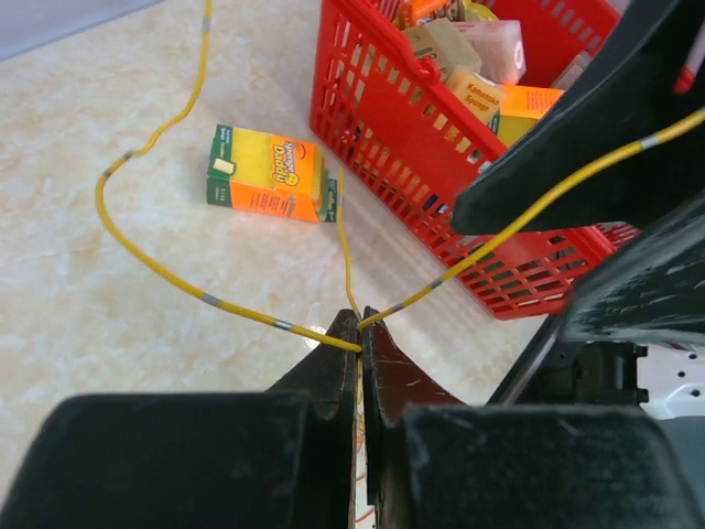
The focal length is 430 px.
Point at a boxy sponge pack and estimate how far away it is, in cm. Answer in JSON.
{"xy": [264, 171], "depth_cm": 48.4}
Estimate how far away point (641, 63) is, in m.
0.135
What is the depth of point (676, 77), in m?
0.141
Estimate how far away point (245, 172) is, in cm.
47.7
